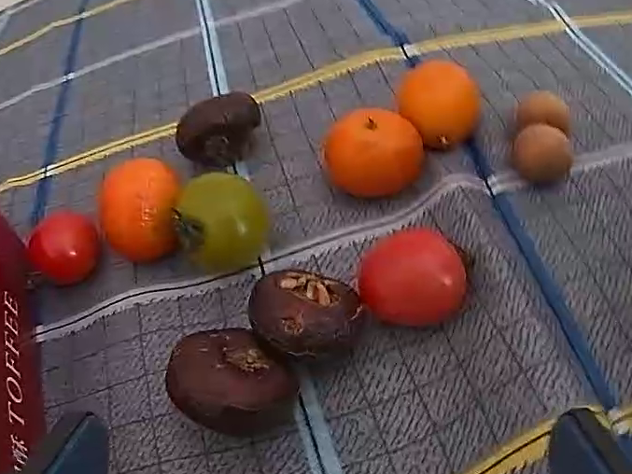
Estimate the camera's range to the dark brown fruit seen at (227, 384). 6.4 in
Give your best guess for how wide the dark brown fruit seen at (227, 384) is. 1.5 in
